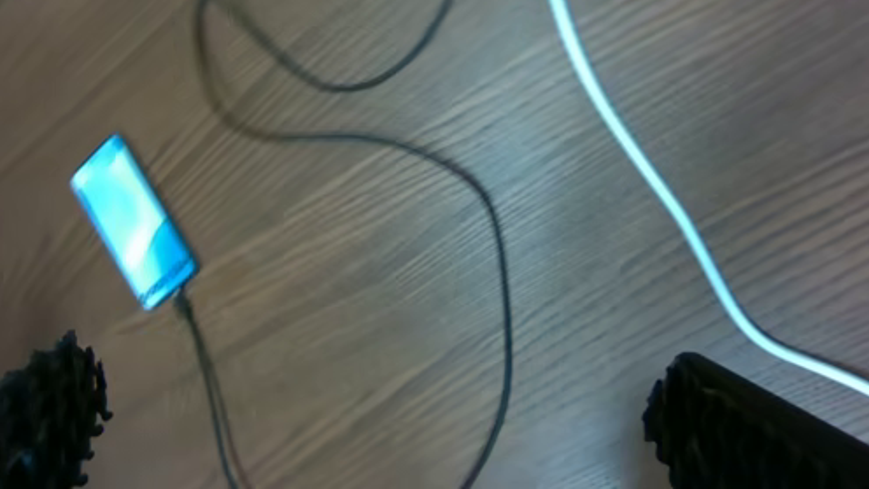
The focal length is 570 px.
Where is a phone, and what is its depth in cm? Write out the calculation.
Position in the image: (137, 228)
Edges: (91, 154), (173, 291)
Size in pixels = sqrt((173 - 91)**2 + (291 - 154)**2) = 160 px
Actual size ~ 15.7 cm
Distance = focal length * actual size / size in pixels = 570 * 15.7 / 160 = 55.9 cm
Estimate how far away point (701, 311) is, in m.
0.384
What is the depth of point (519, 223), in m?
0.423
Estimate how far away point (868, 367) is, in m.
0.352
